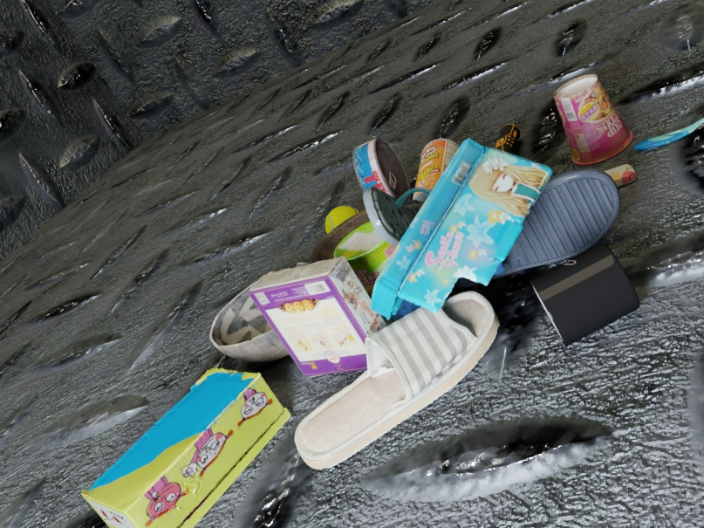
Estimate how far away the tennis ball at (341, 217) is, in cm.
136.9
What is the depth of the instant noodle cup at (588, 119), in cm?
119.5
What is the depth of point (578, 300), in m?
0.817
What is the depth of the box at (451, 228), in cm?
93.0
